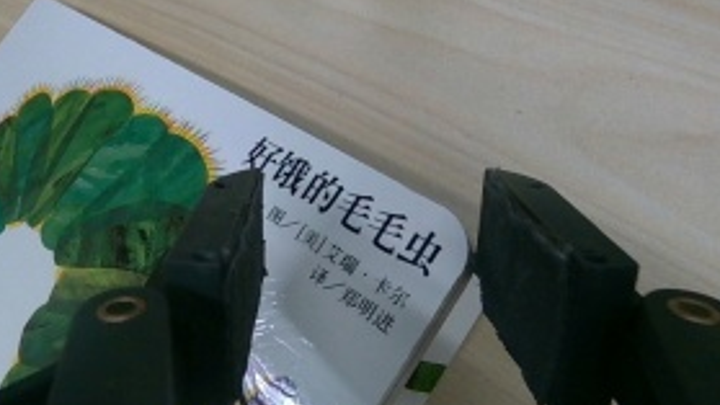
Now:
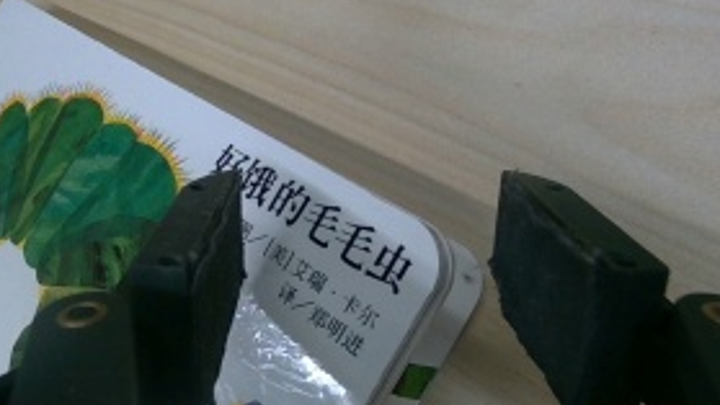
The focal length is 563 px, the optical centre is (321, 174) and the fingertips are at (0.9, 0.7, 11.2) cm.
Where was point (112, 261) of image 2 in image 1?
[136, 244]
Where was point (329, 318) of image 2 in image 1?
[360, 298]
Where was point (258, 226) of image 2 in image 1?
[291, 212]
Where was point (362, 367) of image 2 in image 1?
[392, 343]
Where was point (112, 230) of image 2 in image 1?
[138, 215]
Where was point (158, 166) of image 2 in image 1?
[189, 155]
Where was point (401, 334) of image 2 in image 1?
[431, 312]
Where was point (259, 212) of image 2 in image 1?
[292, 200]
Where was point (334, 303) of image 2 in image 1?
[365, 284]
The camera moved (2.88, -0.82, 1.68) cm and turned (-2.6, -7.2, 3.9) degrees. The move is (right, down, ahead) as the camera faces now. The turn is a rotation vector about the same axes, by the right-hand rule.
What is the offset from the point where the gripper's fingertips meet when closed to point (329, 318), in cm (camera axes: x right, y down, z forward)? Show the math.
In image 1: (360, 298)
Lens distortion: small
Corrected for the turn = (360, 298) rotated by (2.6, 7.2, -3.9) degrees = (439, 268)
Disparity in x = 439 - 329 = 110 px
Pixels from centre = 439 - 321 = 118 px
Depth = (focal length * move right - pixels from centre * move ahead) / disparity = (563 * 2.88 - 118 * 1.68) / 110 = (1621.44 - 198.24) / 110 = 1423.2 / 110 = 12.9 cm
Right of the camera = (x - centre x) * depth / focal length = (329 - 321) * 12.9 / 563 = 0.2 cm
Down from the camera = (y - centre y) * depth / focal length = (318 - 174) * 12.9 / 563 = 3.3 cm
From the fingertips = (right, down, depth) - fingertips = (0.2, 3.3, 12.9) - (0.9, 0.7, 11.2) = (-0.7, 2.6, 1.7) cm
Between the fingers? no
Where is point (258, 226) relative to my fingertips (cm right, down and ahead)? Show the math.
In image 1: (291, 212)
Lens distortion: small
Corrected for the turn = (291, 212) rotated by (2.6, 7.2, -3.9) degrees = (364, 186)
Disparity in x = 364 - 258 = 106 px
Pixels from centre = 364 - 321 = 43 px
Depth = (focal length * move right - pixels from centre * move ahead) / disparity = (563 * 2.88 - 43 * 1.68) / 106 = (1621.44 - 72.24) / 106 = 1549.2 / 106 = 14.6 cm
Right of the camera = (x - centre x) * depth / focal length = (258 - 321) * 14.6 / 563 = -1.6 cm
Down from the camera = (y - centre y) * depth / focal length = (226 - 174) * 14.6 / 563 = 1.3 cm
From the fingertips = (right, down, depth) - fingertips = (-1.6, 1.3, 14.6) - (0.9, 0.7, 11.2) = (-2.5, 0.6, 3.4) cm
Between the fingers? no
